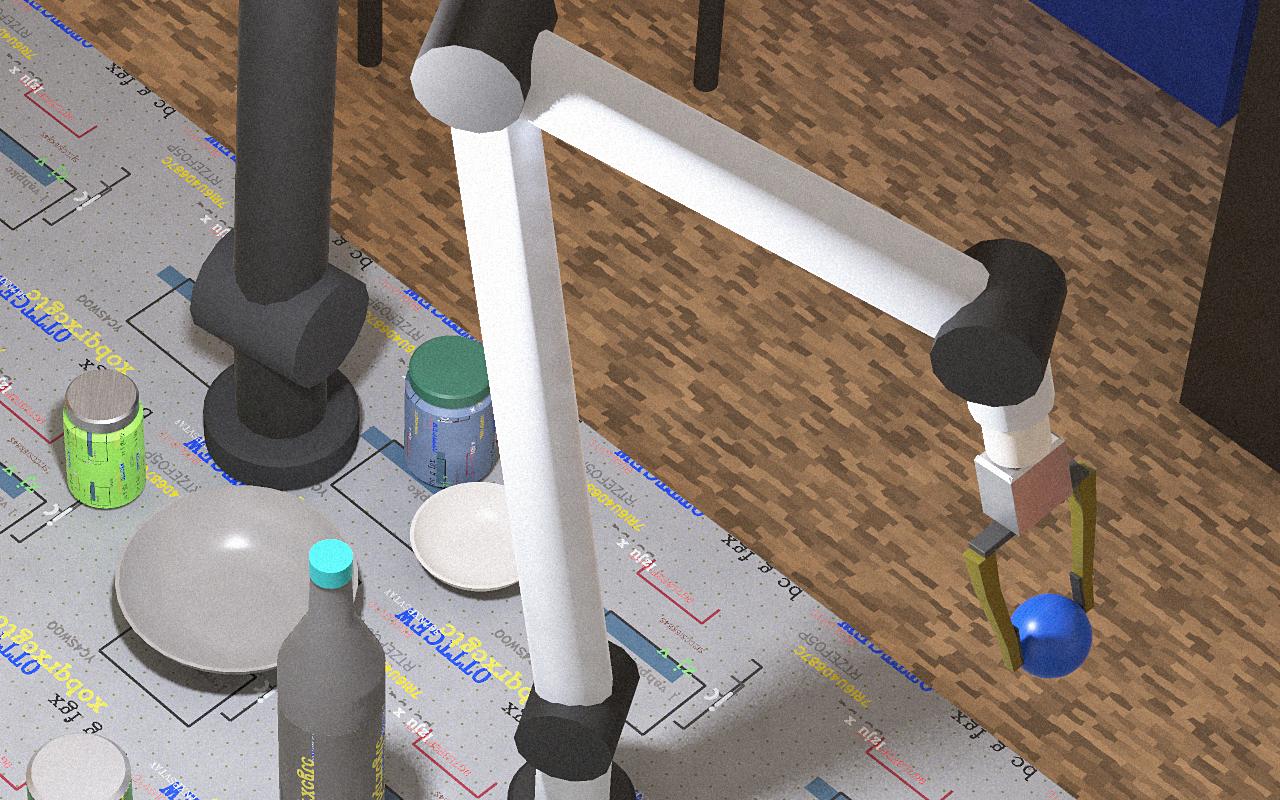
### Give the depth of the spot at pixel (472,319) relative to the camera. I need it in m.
4.93

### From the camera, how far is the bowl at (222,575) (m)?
3.50

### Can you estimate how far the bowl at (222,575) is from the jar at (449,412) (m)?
0.21

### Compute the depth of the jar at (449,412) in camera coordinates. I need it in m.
3.51

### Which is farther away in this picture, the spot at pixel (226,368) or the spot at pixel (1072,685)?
spot at pixel (1072,685)

